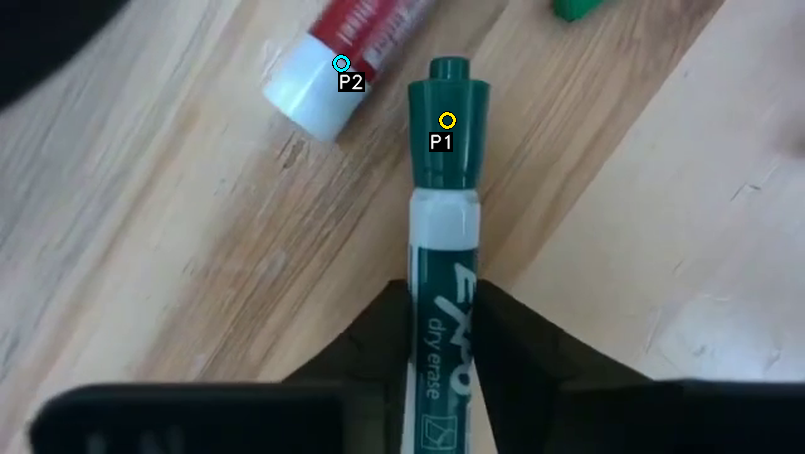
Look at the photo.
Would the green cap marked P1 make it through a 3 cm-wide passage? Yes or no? yes
